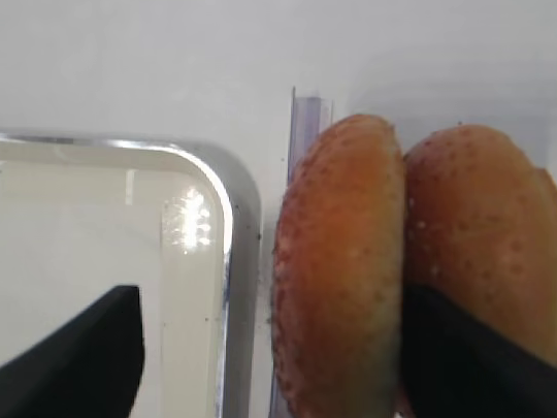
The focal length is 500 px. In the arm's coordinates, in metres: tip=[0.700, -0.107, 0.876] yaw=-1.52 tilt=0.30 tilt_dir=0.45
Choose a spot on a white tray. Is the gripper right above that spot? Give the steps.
White tray: at (216, 188)
Going straight down, the gripper lands at: (272, 317)
Error right in the picture ≈ -0.029 m
Error up in the picture ≈ 0.027 m
Picture right, in the arm's axes = (cos(yaw), sin(yaw)) = (cos(-1.52), sin(-1.52)) = (0.051, -0.999)
Picture up, in the arm's axes = (-sin(yaw), cos(yaw)) = (0.999, 0.051)
Move = error right * picture right + error up * picture up = -0.029 * (0.051, -0.999) + 0.027 * (0.999, 0.051) = (0.025, 0.030) m
Goal = tip + move = (0.700, -0.107) + (0.025, 0.030) = (0.725, -0.077) m
Length of the move = sqrt(0.025^2 + 0.030^2) = 0.039 m
Lined up (within 0.02 m)? 0.039 >= 0.02, so no
